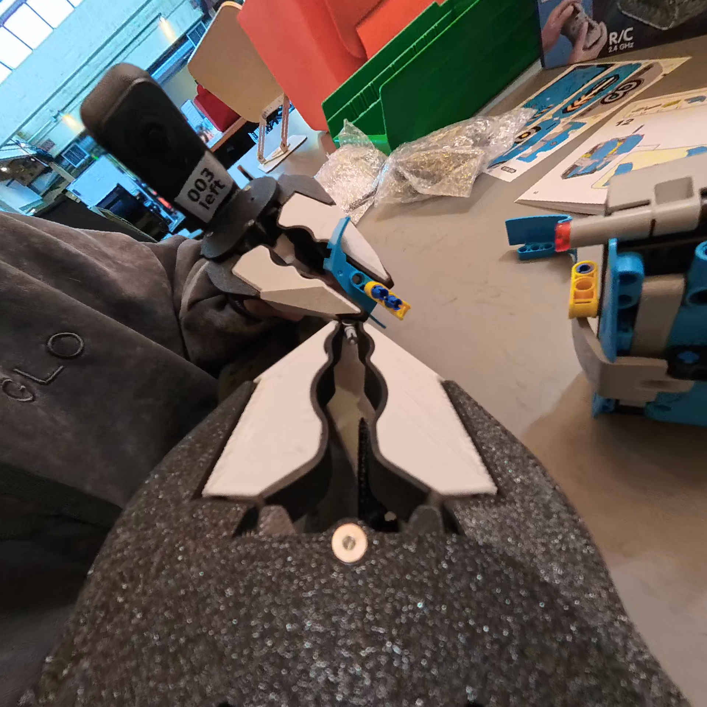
What is the distance between the camera and the spot at pixel (x=470, y=98)?
=> In camera coordinates, the spot at pixel (x=470, y=98) has a depth of 40 centimeters.
What's the depth to the spot at pixel (x=341, y=427)?
=> Relative to the camera, the spot at pixel (x=341, y=427) sits at a depth of 23 centimeters.
What's the range from the camera to the spot at pixel (x=111, y=196)?
=> The distance between the lens and the spot at pixel (x=111, y=196) is 336 centimeters.
Estimate the distance between the camera and the spot at pixel (x=66, y=46).
=> The camera depth at the spot at pixel (x=66, y=46) is 403 centimeters.
depth of the spot at pixel (x=706, y=251)
=> The depth of the spot at pixel (x=706, y=251) is 7 centimeters.
Find the depth of the spot at pixel (x=677, y=537).
=> In this image, the depth of the spot at pixel (x=677, y=537) is roughly 11 centimeters.
what depth is the spot at pixel (x=50, y=384) at
=> The picture puts the spot at pixel (x=50, y=384) at a depth of 23 centimeters.
I need the actual distance from the spot at pixel (x=341, y=427) to the spot at pixel (x=66, y=46), not the on-screen one.
=> The distance of the spot at pixel (x=341, y=427) from the spot at pixel (x=66, y=46) is about 689 centimeters.
